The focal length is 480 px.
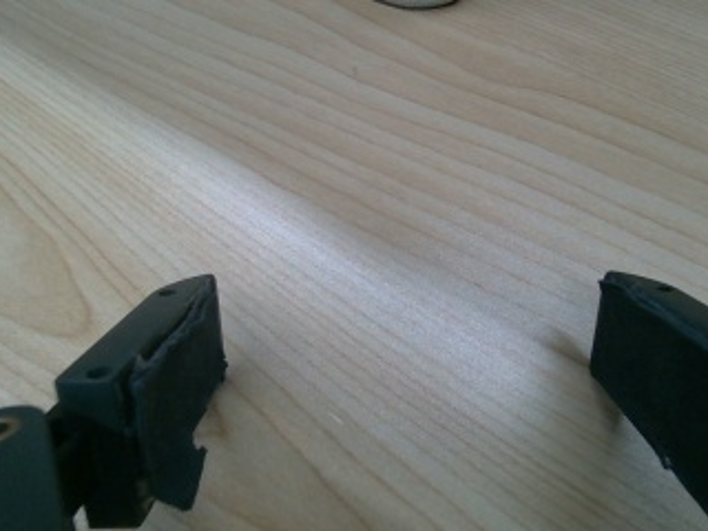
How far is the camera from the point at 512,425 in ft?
0.33

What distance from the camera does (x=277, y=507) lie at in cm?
9.5

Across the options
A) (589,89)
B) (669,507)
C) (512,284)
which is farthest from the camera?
(589,89)

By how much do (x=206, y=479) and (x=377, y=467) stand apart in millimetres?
35

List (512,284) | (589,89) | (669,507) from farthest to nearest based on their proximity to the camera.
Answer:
(589,89), (512,284), (669,507)

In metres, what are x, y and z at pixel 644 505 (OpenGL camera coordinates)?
(0.057, -0.047, -0.092)

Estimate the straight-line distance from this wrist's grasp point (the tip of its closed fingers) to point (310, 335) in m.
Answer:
0.02

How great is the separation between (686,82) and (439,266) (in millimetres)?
102

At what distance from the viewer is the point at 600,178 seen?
12.8 centimetres

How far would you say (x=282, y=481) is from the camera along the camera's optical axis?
97mm

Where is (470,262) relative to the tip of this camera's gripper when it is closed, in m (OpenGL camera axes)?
(0.016, 0.007, -0.006)

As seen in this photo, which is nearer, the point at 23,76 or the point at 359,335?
the point at 359,335

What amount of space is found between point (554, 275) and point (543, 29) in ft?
0.30

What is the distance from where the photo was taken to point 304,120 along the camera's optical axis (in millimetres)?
142

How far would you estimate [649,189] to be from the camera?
12.6cm

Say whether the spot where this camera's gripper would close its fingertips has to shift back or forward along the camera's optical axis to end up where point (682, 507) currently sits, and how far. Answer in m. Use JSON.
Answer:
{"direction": "back", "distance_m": 0.021}

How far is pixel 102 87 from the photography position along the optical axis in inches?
5.97

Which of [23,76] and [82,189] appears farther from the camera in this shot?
[23,76]

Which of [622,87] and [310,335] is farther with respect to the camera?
[622,87]

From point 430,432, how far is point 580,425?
0.104 feet

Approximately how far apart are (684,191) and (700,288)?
0.03 metres

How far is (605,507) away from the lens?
9.2cm

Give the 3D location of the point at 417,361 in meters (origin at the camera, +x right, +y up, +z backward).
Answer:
(0.014, -0.022, -0.107)

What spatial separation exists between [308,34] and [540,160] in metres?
0.09

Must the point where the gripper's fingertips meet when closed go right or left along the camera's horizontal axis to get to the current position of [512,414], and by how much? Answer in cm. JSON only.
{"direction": "right", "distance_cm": 2.1}

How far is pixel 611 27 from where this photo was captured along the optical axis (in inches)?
6.16

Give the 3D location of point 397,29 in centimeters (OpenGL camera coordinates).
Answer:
(1.5, 7.9, -15.9)
